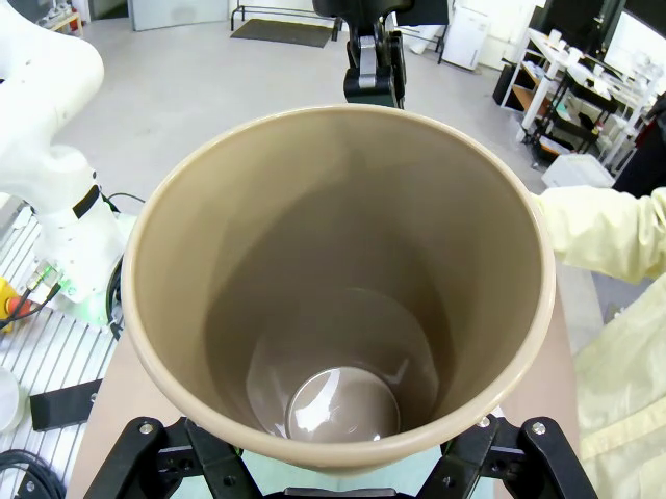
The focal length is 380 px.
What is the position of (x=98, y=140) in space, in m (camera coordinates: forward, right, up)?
(1.866, -1.428, 0.700)

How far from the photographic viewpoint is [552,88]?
2.069m

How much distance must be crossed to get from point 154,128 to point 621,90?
10.142 feet

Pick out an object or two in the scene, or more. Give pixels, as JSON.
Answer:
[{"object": "cup", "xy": [343, 281]}]

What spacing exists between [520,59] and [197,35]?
281.1 cm

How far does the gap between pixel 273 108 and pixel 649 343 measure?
2.282 metres

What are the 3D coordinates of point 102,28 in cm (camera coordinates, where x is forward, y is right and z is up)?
(306.7, -262.3, 256.2)

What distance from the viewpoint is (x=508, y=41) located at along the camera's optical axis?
115.18 inches

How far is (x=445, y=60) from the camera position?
310.3cm

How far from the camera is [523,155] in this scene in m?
2.332

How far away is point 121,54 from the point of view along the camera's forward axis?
102.37 inches

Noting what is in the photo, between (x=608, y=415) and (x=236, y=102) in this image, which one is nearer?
(x=608, y=415)

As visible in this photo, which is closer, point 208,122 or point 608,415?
point 608,415

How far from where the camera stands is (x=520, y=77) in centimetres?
253.4

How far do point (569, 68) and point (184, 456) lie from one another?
266.0cm

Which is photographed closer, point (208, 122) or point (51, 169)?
point (51, 169)

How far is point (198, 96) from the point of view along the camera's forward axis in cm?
221.8

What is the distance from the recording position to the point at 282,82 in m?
2.428
